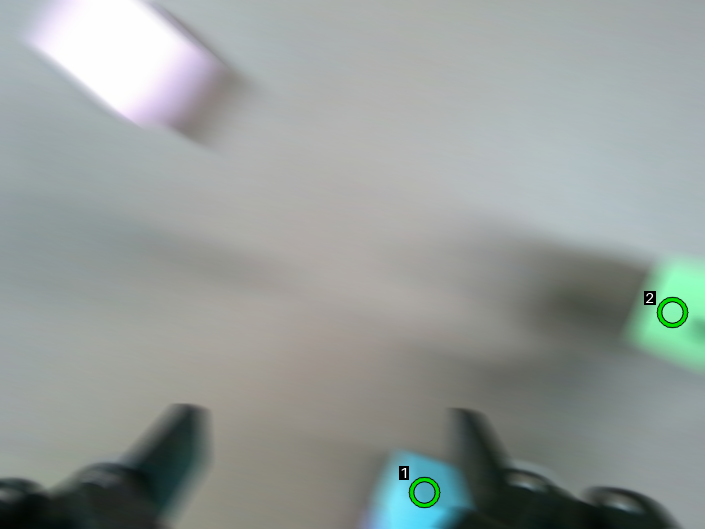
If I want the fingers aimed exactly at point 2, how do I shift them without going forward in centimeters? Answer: 22.3 to the right, then 2.2 up
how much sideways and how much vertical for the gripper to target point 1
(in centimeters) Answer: 6.6 to the right, then 13.5 down
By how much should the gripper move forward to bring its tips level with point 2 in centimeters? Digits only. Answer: 12.4
